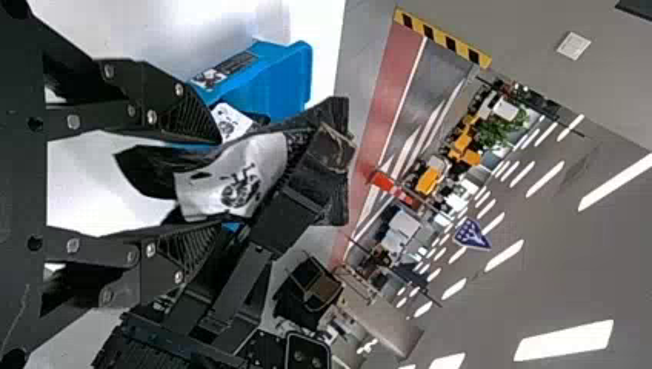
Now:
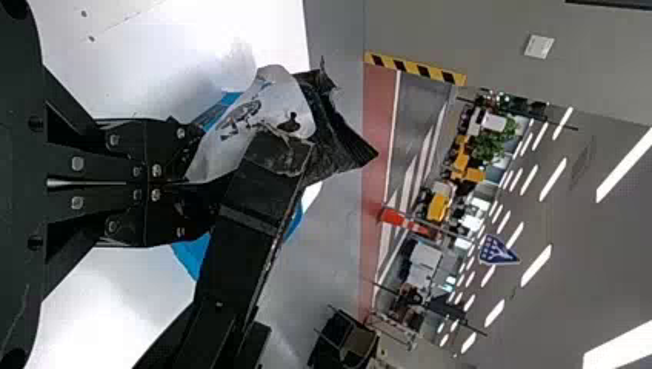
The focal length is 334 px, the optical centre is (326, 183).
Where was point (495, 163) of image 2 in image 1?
[495, 151]
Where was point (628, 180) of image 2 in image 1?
[613, 196]
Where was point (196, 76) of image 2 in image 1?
[231, 19]
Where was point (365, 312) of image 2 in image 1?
[335, 263]
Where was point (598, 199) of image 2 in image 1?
[581, 208]
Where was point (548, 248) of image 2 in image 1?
[519, 243]
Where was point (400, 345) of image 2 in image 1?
[361, 298]
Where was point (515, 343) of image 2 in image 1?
[465, 319]
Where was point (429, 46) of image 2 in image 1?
[463, 19]
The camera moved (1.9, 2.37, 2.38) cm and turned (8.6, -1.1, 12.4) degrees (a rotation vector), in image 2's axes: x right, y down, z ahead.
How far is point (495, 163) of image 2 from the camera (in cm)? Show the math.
Match in image 1: (495, 151)
Lens distortion: small
Without the rotation = (495, 151) rotated by (-8.6, 1.1, -12.4) degrees = (496, 165)
Shift in y = 165 - 163 = 2 px, too small to triangulate
Depth by eye ~ 921.8 cm
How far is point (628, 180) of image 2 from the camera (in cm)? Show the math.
Match in image 1: (613, 196)
Lens distortion: small
Without the rotation = (613, 196) rotated by (-8.6, 1.1, -12.4) degrees = (627, 183)
Shift in y = 183 - 180 = 3 px, too small to triangulate
Depth by eye ~ 430.4 cm
